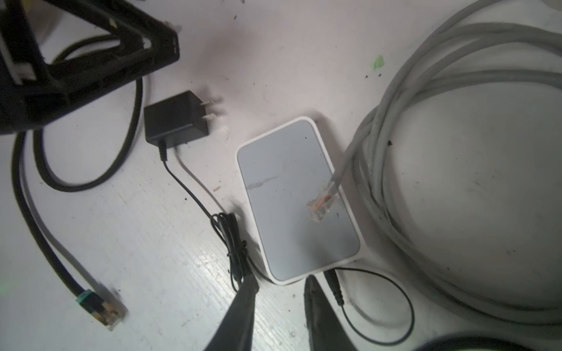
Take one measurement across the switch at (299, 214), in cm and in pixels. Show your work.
Actual size ≈ 10.2 cm
Edge pixels: (267, 132), (321, 271)
Apparent size = √((321 − 267)² + (271 − 132)²) = 149 px
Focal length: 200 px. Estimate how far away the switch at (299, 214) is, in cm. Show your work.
Depth = focal length × actual size ÷ apparent size = 200 × 10.2 ÷ 149 = 13.7 cm
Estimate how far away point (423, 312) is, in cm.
13.4
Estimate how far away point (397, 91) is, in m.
0.151
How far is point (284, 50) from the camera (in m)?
0.192
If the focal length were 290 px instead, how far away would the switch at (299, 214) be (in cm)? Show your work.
Depth = focal length × actual size ÷ apparent size = 290 × 10.2 ÷ 149 = 19.9 cm
